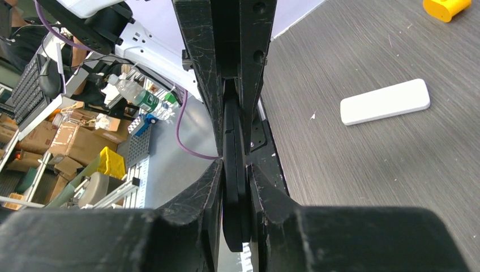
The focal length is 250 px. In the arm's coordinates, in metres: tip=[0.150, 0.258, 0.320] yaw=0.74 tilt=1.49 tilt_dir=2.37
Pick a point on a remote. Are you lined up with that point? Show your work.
Remote: at (233, 147)
Where the gripper would land if it went straight down: (363, 244)
Gap right in the image ≈ 0.008 m (measured parallel to the ground, though from here the point appears left of the landing spot)
Gap up in the image ≈ 0.004 m
Image right, in the arm's axes = (cos(yaw), sin(yaw)) = (cos(0.74), sin(0.74)) = (0.738, 0.674)
Image up, in the arm's axes = (-sin(yaw), cos(yaw)) = (-0.674, 0.738)
Move = gap right × image right + gap up × image up = 0.008 × (0.738, 0.674) + 0.004 × (-0.674, 0.738) = (0.003, 0.008) m
New position = tip + move = (0.150, 0.258) + (0.003, 0.008) = (0.153, 0.266) m
Length of the move = √(0.003² + 0.008²) = 0.009 m
Lined up (within 0.02 m)? 0.009 < 0.02, so yes
